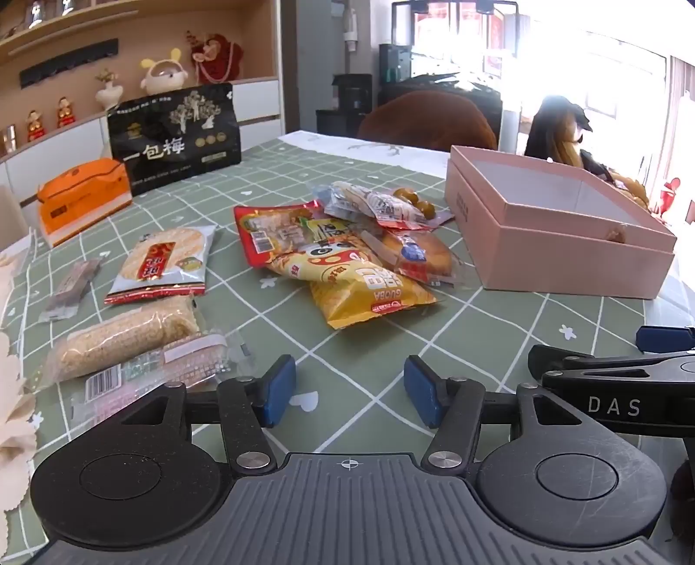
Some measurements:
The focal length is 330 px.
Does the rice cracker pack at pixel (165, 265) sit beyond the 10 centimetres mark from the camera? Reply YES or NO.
YES
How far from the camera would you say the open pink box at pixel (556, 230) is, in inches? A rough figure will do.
8 inches
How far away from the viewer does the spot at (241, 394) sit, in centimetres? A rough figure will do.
9 centimetres
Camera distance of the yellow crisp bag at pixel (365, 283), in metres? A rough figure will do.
0.18 metres
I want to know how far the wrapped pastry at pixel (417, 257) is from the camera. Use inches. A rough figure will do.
8 inches
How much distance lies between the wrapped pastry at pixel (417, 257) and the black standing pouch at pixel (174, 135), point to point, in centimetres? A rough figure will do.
48 centimetres
